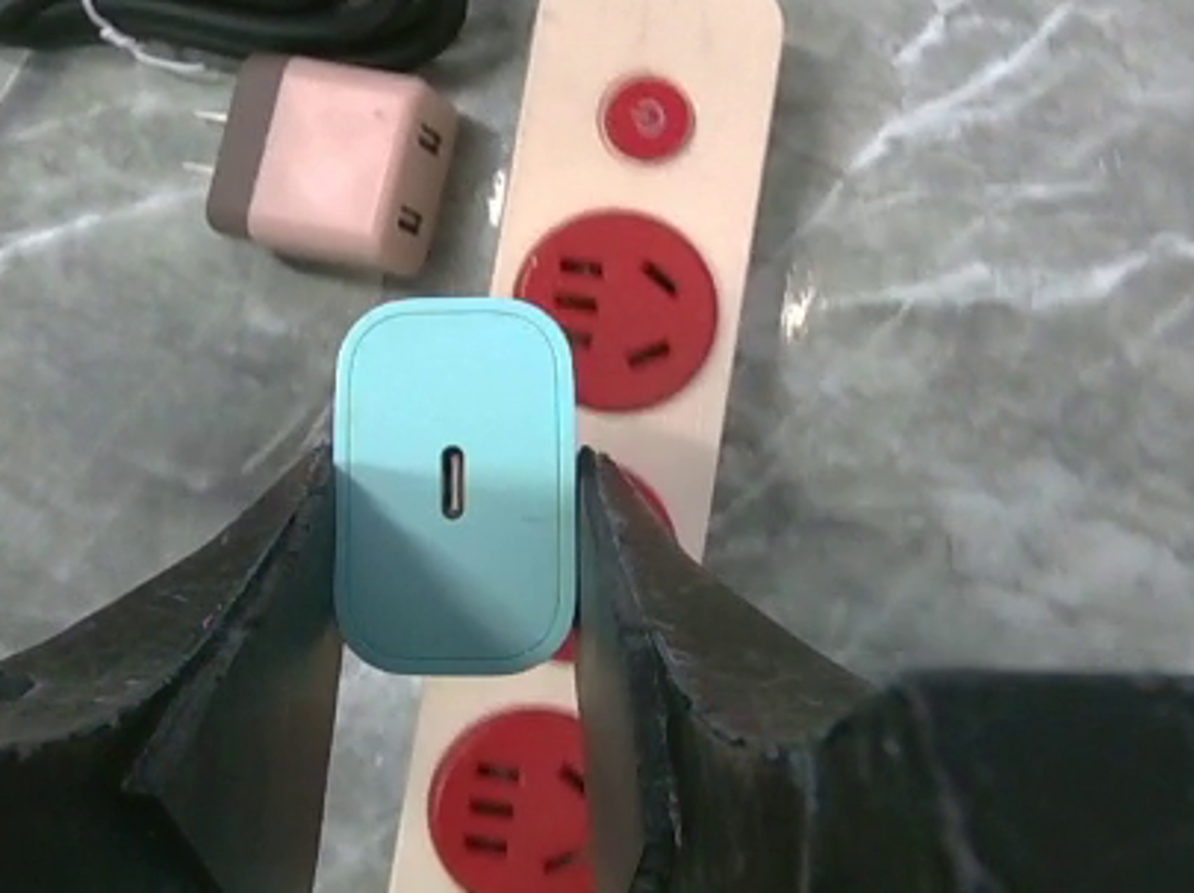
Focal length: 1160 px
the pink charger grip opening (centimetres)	4.9
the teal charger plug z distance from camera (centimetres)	13.2
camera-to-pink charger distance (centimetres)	24.2
